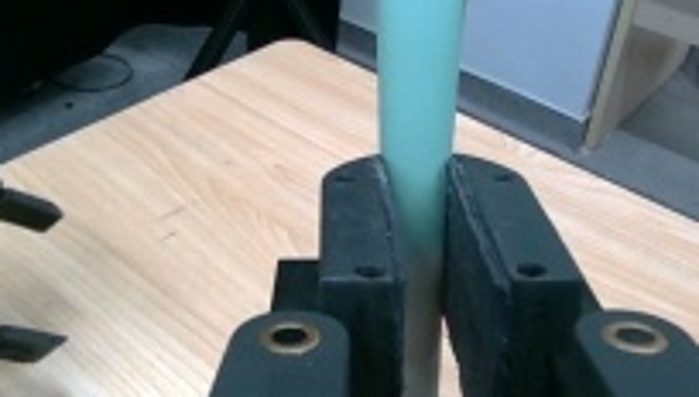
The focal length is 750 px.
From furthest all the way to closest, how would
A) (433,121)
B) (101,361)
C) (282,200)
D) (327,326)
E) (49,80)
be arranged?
(49,80) > (282,200) > (101,361) > (433,121) > (327,326)

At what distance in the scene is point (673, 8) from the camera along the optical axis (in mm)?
1477

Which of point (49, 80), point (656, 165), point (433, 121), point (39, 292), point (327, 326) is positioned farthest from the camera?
point (49, 80)

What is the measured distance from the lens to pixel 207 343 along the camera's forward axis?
0.48 meters

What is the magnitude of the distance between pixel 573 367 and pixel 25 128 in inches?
68.76

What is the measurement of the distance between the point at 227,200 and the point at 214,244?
0.05 m

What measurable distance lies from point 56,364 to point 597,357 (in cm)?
45.3

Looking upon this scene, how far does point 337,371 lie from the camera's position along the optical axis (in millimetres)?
65

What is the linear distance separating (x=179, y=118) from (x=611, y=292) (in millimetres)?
401

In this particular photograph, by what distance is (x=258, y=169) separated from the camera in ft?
2.06

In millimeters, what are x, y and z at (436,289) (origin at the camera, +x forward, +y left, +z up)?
(114, -13, -14)

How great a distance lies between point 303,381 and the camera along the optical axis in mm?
64

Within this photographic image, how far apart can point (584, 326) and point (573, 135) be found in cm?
173.7

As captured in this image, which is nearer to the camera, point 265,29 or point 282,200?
point 282,200

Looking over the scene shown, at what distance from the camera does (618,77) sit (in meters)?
1.65

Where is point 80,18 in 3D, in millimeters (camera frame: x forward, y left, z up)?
(1671, 609, 408)

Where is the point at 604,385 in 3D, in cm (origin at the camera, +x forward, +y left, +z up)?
(6.4, -2.2, -1.6)

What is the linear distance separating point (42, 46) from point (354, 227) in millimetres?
1721

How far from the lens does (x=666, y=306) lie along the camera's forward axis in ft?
1.72

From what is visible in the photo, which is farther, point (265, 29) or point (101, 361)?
point (265, 29)

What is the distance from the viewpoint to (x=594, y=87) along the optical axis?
64.64 inches

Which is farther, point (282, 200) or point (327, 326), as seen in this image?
point (282, 200)

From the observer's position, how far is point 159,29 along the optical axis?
2.05 meters
